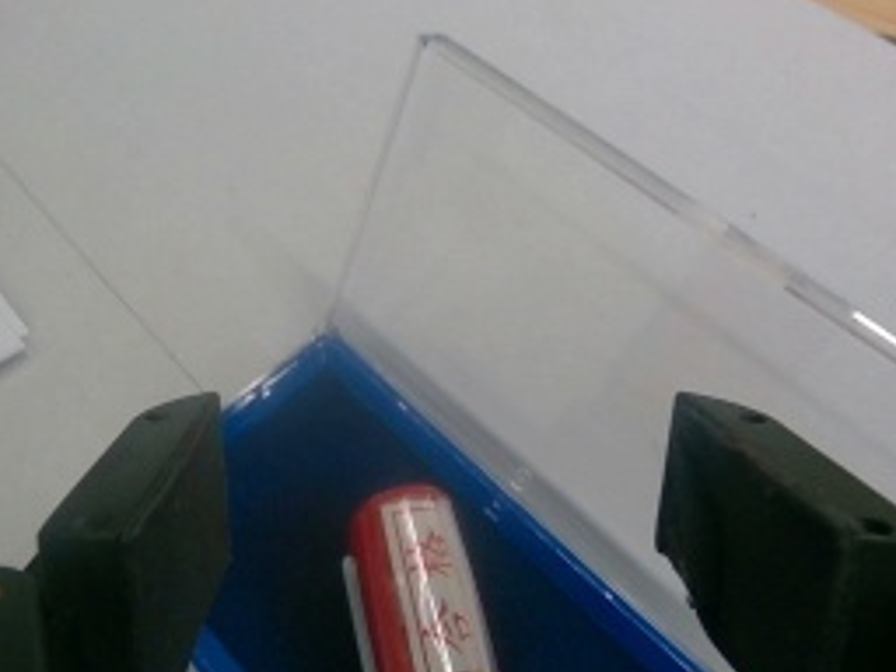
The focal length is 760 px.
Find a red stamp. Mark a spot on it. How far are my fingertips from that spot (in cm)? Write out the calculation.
Where the fingertips would meet: at (436, 463), depth ≈ 11.2 cm
Red stamp: at (428, 610), depth ≈ 15.3 cm
Ahead = object depth - fingertip depth = 15.3 - 11.2 = 4.1 cm
Right of the fingertips ≈ 0.2 cm
Down from the fingertips ≈ 3.3 cm
Straight-line distance = √(ahead² + right² + down²) = √(4.1² + 0.2² + 3.3²) = 5.3 cm
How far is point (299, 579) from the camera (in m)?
0.180
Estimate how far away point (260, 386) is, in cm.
20.2
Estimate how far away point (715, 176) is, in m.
0.264
